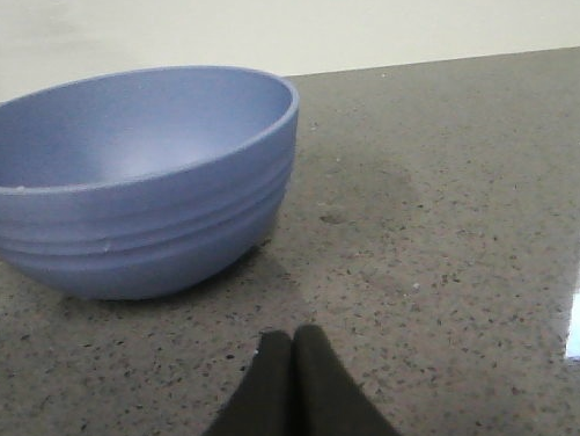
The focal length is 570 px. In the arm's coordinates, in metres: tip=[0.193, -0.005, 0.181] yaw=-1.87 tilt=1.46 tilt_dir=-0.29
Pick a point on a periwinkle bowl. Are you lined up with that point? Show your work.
Periwinkle bowl: pixel (119, 187)
Going straight down, the gripper lands: below the image
Error right in the image ≈ -0.052 m
Error up in the image ≈ 0.072 m
Image right, in the arm's axes = (cos(yaw), sin(yaw)) = (cos(-1.87), sin(-1.87)) = (-0.295, -0.956)
Image up, in the arm's axes = (-sin(yaw), cos(yaw)) = (0.956, -0.295)
Move = error right × image right + error up × image up = -0.052 × (-0.295, -0.956) + 0.072 × (0.956, -0.295) = (0.084, 0.028) m
Target = tip + move = (0.193, -0.005) + (0.084, 0.028) = (0.277, 0.023) m
Length of the move = √(0.084² + 0.028²) = 0.089 m
Lined up (within 0.02 m)? 0.089 ≥ 0.02, so no
